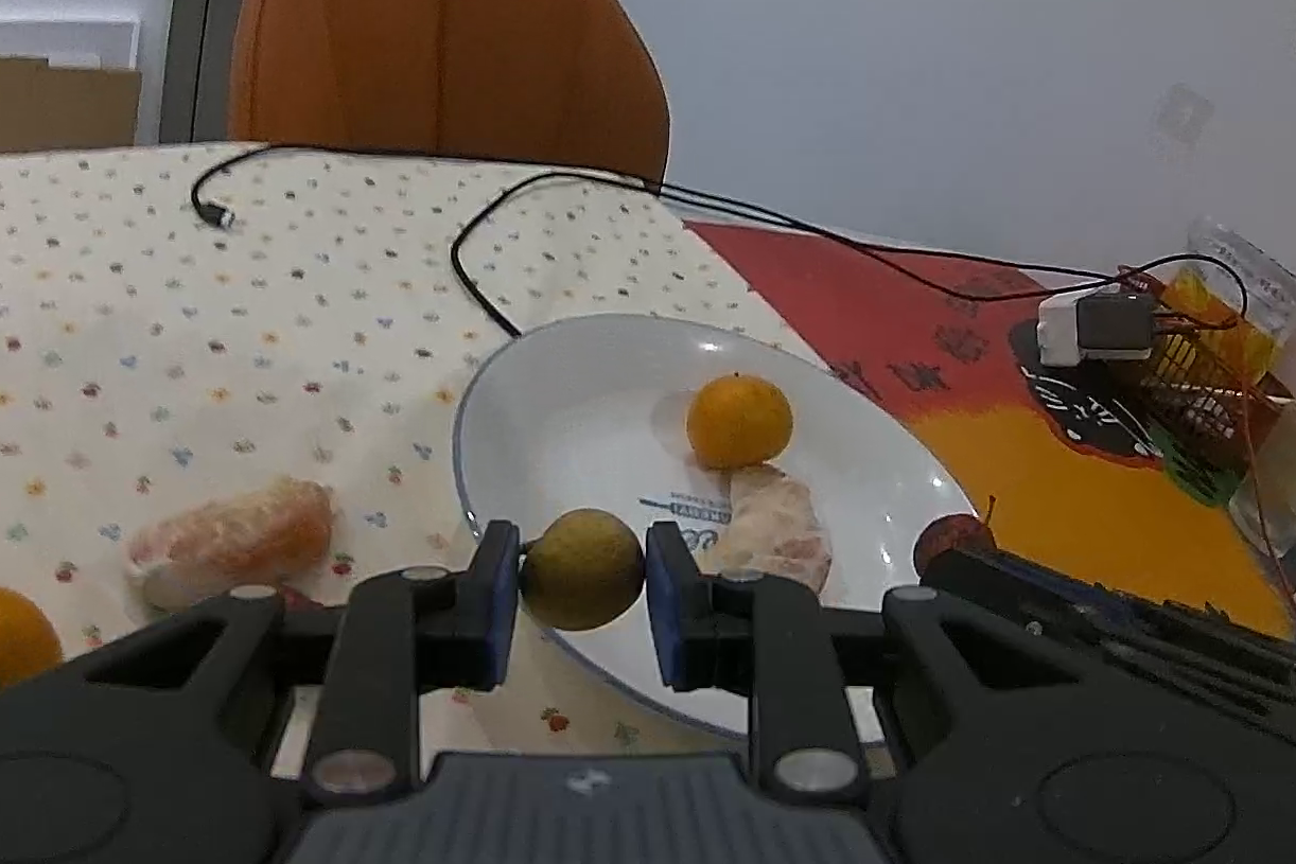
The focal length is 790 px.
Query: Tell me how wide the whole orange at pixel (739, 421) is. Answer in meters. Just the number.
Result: 0.044
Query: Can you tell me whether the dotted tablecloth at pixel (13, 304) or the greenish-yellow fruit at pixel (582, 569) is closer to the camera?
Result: greenish-yellow fruit
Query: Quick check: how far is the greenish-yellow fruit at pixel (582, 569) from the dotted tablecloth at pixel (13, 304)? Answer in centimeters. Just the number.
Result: 29.3
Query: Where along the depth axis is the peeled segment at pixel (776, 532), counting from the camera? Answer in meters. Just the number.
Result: 0.276
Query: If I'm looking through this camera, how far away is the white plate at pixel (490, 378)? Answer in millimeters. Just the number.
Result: 278
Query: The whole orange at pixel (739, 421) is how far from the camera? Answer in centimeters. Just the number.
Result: 30.7
